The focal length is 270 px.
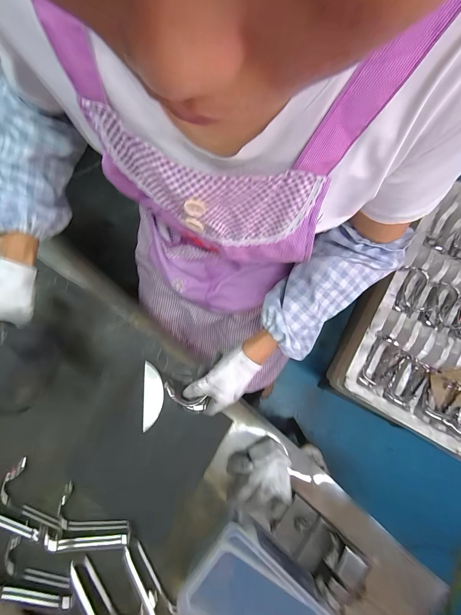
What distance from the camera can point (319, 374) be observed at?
1.253 m

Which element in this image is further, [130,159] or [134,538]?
[134,538]

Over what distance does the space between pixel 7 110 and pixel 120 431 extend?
0.469 m

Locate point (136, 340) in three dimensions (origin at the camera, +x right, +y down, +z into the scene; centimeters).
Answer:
(-16.4, 5.8, 47.7)

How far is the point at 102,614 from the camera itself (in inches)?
14.30

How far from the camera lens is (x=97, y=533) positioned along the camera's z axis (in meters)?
0.384

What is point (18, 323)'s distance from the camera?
0.372 metres

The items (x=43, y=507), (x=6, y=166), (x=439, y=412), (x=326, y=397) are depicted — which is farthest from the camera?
(x=326, y=397)

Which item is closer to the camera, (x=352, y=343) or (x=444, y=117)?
(x=444, y=117)

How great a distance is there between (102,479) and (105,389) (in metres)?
0.131

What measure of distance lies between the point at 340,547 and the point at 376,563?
0.346 feet

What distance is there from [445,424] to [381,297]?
288 millimetres

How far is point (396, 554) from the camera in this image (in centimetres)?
39.3

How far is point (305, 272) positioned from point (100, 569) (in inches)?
20.32

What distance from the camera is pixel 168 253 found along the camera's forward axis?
17.80 inches

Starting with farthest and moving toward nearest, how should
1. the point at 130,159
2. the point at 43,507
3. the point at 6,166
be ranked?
the point at 43,507, the point at 6,166, the point at 130,159

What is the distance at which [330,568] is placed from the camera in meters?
0.349

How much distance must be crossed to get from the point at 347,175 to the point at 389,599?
556mm

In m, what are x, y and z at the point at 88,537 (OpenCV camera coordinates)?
(-0.196, 0.318, 0.379)

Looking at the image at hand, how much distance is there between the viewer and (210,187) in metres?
0.229

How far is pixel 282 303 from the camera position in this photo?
39.0 cm

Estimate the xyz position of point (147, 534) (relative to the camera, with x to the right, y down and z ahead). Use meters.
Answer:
(-0.120, 0.329, 0.398)

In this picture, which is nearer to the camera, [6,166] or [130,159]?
[130,159]
